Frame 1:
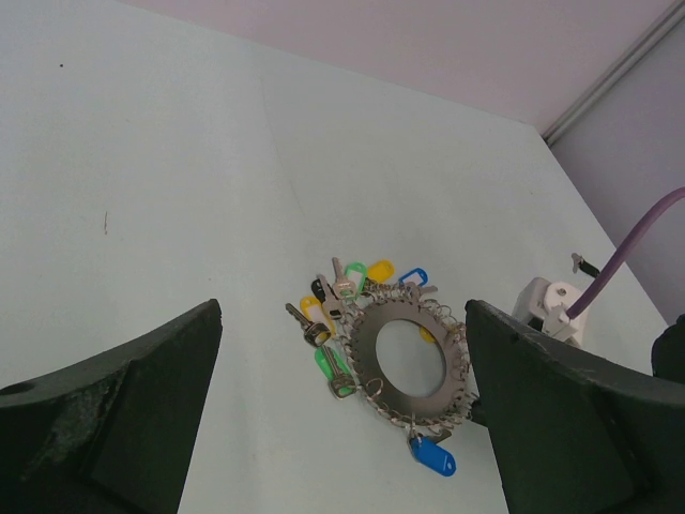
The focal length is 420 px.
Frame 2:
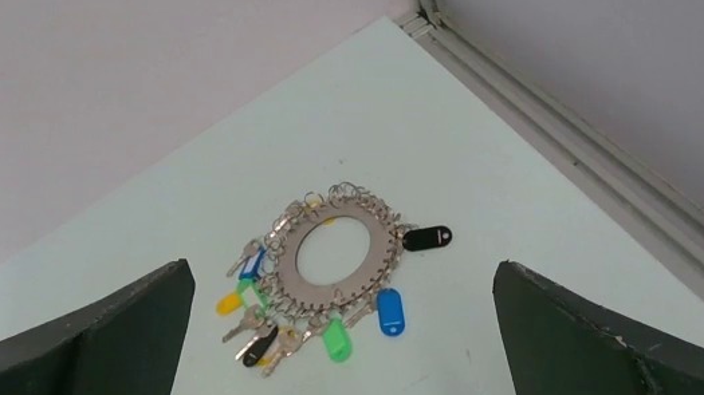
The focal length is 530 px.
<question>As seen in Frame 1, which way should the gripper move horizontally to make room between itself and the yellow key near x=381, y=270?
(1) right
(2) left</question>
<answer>2</answer>
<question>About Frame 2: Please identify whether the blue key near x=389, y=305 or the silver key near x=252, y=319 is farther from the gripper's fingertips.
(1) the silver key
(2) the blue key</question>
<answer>1</answer>
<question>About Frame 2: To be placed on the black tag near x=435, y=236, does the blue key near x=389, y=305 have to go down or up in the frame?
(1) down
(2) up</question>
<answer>2</answer>
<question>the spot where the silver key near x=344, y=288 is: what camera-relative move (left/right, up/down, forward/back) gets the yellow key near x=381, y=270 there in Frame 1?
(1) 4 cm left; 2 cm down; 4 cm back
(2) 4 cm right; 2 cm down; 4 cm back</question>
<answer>1</answer>
